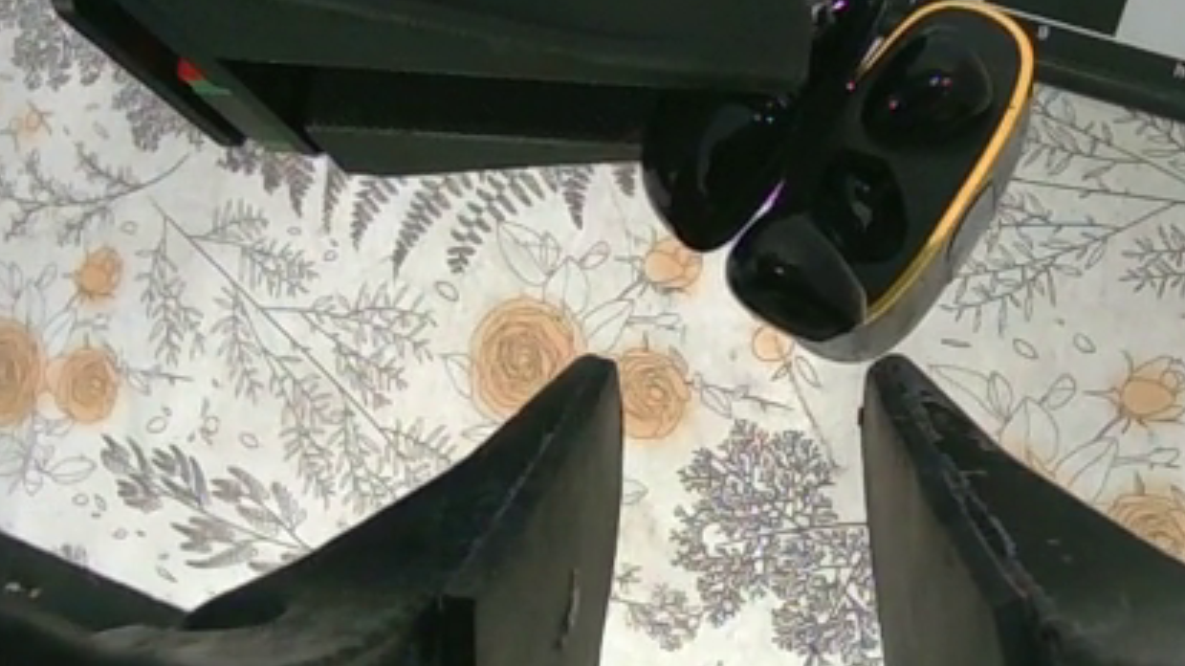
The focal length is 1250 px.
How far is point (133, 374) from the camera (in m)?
0.43
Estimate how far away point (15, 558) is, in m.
0.45
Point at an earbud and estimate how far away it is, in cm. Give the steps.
Location: (933, 90)
Edges: (864, 120), (980, 62)
Apparent span = √((980 - 864)² + (120 - 62)²) = 130 px
Real span ≈ 1.8 cm
Depth = focal length × real span / apparent span = 1250 × 1.8 / 130 = 17.3 cm
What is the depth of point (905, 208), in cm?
17.0
